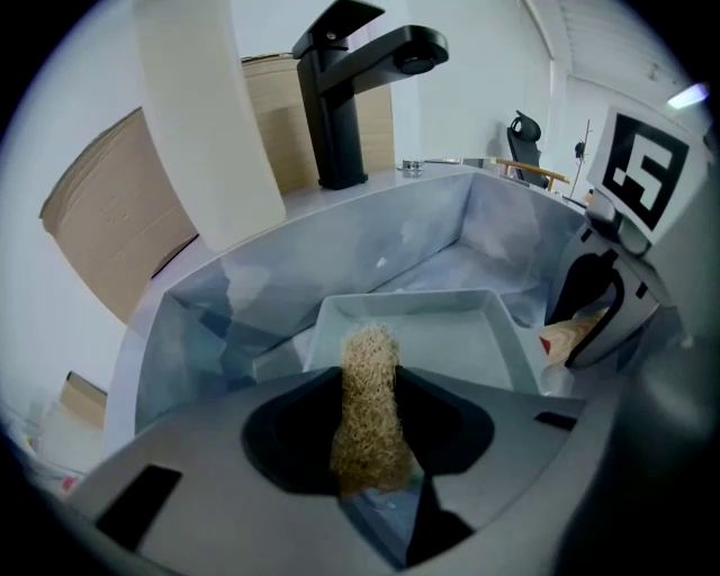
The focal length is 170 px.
Give me the depth of the pale green rectangular pan at column 433, row 336. Measure in inches. Tell me briefly.
Answer:
Roughly 7.0 inches from the viewpoint.
Give me the depth of the tan fibre scrubber at column 368, row 404. Measure in inches. Tell me briefly.
Answer:
Roughly 3.2 inches from the viewpoint.
Give me the depth of pixel column 221, row 392. Measure in inches. Tell me briefly.
Answer:
Roughly 3.9 inches from the viewpoint.
Give me the depth of pixel column 446, row 156. Measure in inches. Tell me briefly.
Answer:
Roughly 25.0 inches from the viewpoint.
